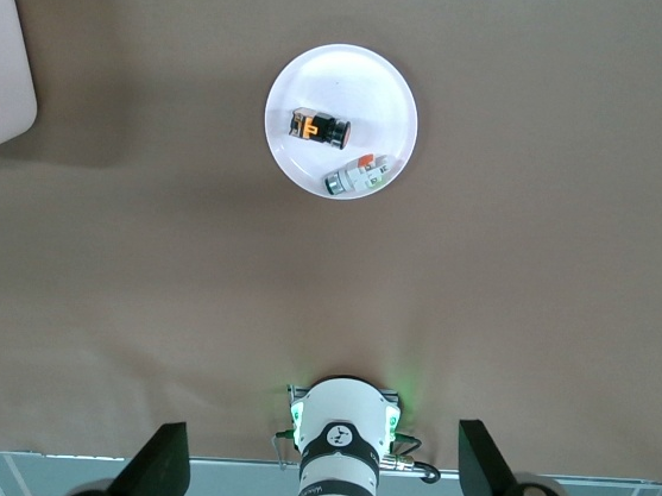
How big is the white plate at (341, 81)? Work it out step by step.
Real size ≈ 18.0 cm
Edges: (341, 44), (341, 199)
Size in the image = 199 − 44 = 155 px
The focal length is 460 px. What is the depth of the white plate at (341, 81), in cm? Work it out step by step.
Depth = focal length × real size ÷ size in the image = 460 × 18.0 ÷ 155 = 53.4 cm
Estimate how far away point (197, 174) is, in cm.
60.7
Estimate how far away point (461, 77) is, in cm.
53.1
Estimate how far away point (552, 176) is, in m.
0.582
